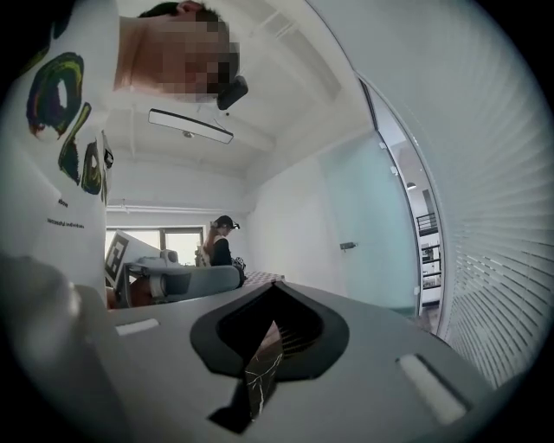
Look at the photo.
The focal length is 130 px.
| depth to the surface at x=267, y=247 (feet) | 9 |
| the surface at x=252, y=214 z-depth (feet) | 10 |
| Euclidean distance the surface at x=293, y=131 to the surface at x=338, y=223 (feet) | 7 |
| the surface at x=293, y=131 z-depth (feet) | 8 |
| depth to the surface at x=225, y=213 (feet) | 10 |
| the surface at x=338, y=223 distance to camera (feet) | 6 |
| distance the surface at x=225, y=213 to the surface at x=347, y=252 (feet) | 9 |
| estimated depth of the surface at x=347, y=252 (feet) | 5 |
